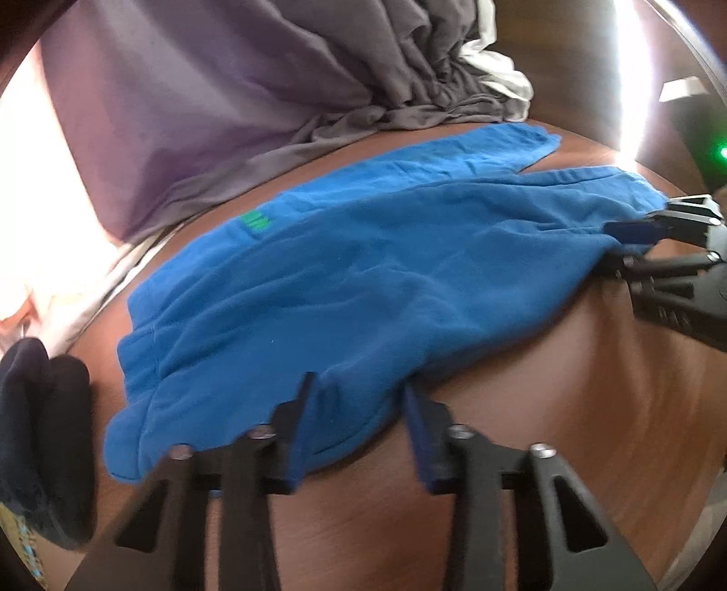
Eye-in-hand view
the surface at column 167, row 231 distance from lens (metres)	0.366
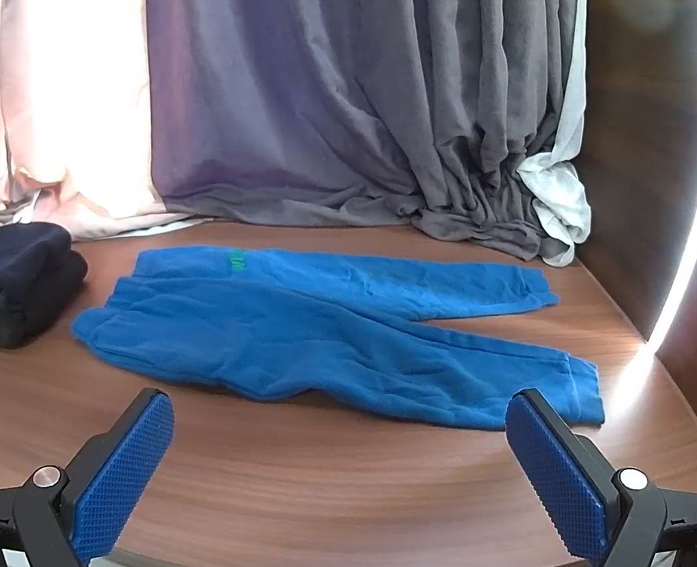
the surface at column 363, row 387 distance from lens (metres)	0.385
